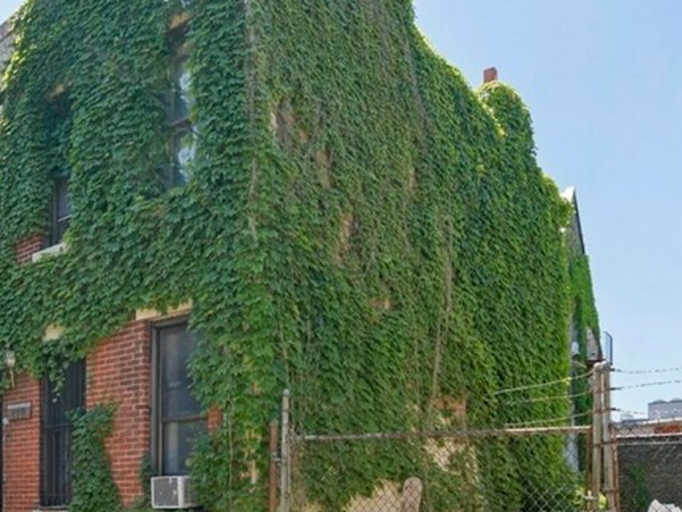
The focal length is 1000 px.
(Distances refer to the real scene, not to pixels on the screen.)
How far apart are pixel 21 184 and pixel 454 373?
5691mm

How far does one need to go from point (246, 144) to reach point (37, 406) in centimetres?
427

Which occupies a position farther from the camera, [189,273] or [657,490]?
[657,490]

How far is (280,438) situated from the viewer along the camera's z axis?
902cm

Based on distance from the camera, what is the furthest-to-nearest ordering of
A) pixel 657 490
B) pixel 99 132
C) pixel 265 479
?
pixel 657 490
pixel 99 132
pixel 265 479

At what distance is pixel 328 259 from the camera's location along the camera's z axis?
1010 centimetres

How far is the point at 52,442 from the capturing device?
11193 millimetres

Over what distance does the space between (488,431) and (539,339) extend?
7.70 m

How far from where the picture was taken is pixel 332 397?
385 inches

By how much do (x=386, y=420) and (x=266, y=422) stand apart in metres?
1.88

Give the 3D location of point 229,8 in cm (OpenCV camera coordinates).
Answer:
(-111, -246, 987)

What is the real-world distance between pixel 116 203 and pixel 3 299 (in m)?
2.48

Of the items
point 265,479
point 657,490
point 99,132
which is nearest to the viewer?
point 265,479

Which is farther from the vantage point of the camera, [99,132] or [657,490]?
[657,490]

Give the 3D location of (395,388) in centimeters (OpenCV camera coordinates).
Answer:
(58, 142, 1086)

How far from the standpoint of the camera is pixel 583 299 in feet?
72.1

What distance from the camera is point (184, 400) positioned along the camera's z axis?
32.6 feet

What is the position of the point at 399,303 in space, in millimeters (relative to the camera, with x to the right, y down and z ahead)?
(645, 530, 11274)

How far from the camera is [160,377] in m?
10.1

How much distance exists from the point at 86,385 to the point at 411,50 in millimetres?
5743

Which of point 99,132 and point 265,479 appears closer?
point 265,479

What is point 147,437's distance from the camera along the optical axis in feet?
32.6

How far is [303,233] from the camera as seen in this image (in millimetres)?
9747
